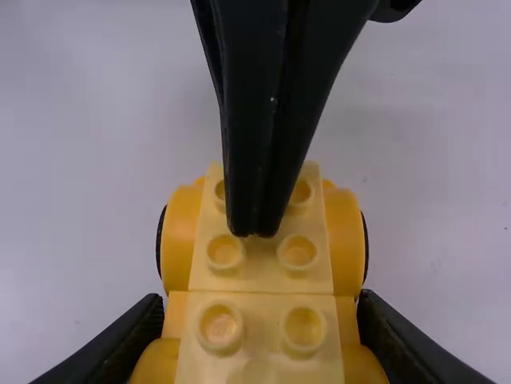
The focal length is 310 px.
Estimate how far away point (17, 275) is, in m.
0.11
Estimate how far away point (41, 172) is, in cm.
13.8
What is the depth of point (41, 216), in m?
0.13
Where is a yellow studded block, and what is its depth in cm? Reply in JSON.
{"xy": [242, 338], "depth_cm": 6.2}
